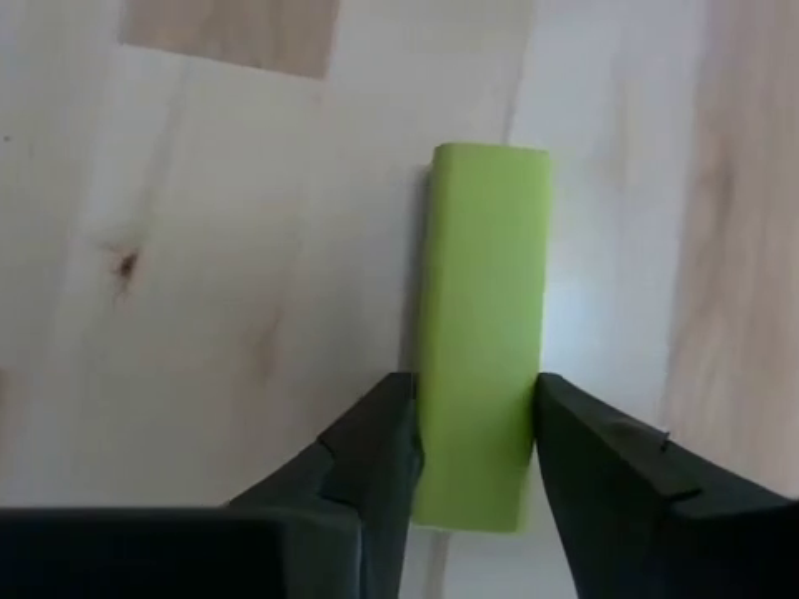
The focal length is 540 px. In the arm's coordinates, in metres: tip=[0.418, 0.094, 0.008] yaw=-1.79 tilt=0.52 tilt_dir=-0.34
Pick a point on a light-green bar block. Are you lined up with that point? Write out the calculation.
Light-green bar block: pixel (483, 300)
Spot straight below the gripper: (477, 394)
Gap right in the picture ~ 0.000 m
Gap up in the picture ~ 0.018 m
Picture right, in the arm's axes = (cos(yaw), sin(yaw)) = (cos(-1.79), sin(-1.79)) = (-0.217, -0.976)
Picture up, in the arm's axes = (-sin(yaw), cos(yaw)) = (0.976, -0.217)
Move = gap right * picture right + gap up * picture up = 0.000 * (-0.217, -0.976) + 0.018 * (0.976, -0.217) = (0.018, -0.004) m
Goal = tip + move = (0.418, 0.094) + (0.018, -0.004) = (0.436, 0.090) m
Distance to move = sqrt(0.018**2 + (-0.004)**2) = 0.018 m
Lined up (within 0.02 m)? 0.018 < 0.02, so yes
